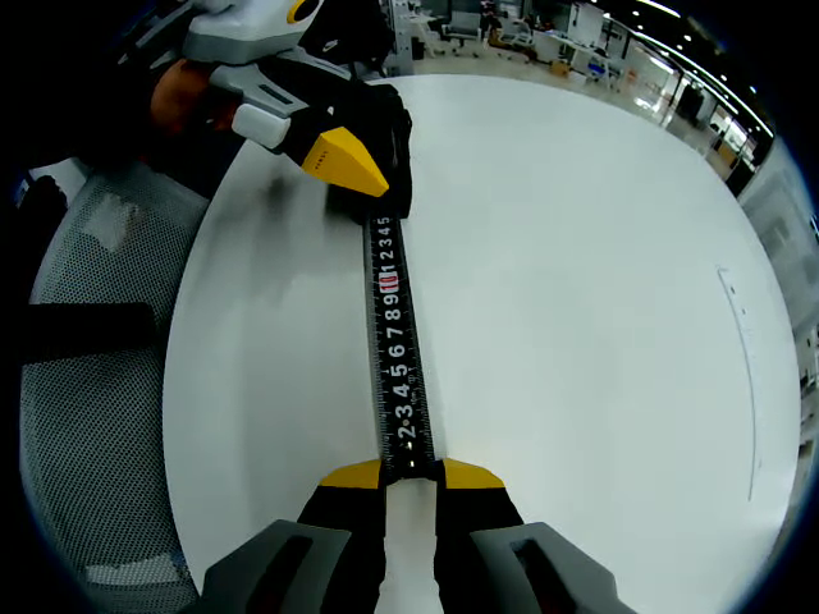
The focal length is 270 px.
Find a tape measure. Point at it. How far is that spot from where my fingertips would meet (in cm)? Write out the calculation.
Where the fingertips would meet: pixel (420, 451), depth ≈ 12.5 cm
Tape measure: pixel (407, 454), depth ≈ 10.7 cm
Forward = object depth − fingertip depth = 10.7 − 12.5 = -1.8 cm
Right of the fingertips ≈ -0.6 cm
Down from the fingertips ≈ -0.7 cm
Total distance = √(forward² + right² + down²) = √((-1.8)² + (-0.6)² + (-0.7)²) = 2.0 cm
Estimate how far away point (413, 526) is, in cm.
11.4
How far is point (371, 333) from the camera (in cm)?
13.6
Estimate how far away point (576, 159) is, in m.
0.209
